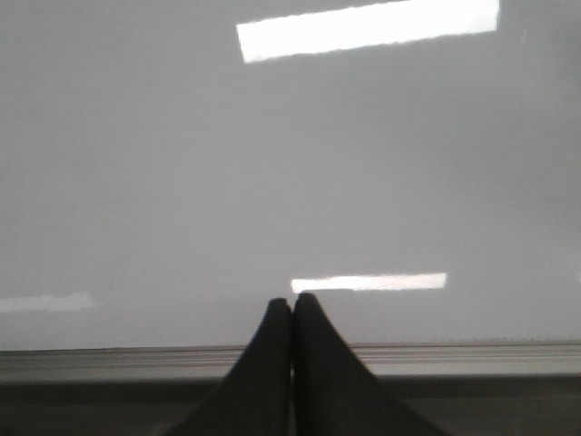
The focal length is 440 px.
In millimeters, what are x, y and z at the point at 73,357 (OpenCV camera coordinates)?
(-132, 90, 270)

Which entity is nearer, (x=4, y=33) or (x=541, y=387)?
(x=541, y=387)

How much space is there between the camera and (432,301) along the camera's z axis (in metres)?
0.26

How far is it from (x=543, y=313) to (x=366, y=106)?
155mm

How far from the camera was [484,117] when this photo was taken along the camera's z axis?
26.5 centimetres

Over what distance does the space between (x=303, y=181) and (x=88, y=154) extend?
0.14 metres

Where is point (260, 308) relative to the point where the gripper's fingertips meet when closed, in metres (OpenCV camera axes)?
(-0.021, 0.028, 0.147)

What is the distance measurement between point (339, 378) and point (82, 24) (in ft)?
1.00

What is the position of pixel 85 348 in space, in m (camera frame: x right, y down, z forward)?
(-0.126, 0.085, 0.272)

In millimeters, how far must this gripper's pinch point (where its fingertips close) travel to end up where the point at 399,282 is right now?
154

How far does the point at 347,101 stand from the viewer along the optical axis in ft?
0.90

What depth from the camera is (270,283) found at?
0.872 ft

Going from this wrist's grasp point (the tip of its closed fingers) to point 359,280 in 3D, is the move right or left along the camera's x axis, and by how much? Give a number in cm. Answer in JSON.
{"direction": "right", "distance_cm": 3.8}

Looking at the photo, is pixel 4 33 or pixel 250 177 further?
pixel 4 33

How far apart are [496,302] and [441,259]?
0.04 metres

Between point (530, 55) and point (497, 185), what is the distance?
81mm

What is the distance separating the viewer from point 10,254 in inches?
11.18

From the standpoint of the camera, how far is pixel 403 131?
269 mm

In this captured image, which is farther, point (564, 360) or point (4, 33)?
point (4, 33)

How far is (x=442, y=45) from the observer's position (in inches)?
10.70

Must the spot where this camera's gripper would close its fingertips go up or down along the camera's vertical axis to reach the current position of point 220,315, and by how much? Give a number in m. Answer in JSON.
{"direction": "down", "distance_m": 0.032}

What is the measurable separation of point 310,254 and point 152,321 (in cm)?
10.4

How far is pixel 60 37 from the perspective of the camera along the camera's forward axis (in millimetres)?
298

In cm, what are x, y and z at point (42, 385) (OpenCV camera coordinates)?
(-15.0, 10.5, 26.6)

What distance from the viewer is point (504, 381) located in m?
0.24
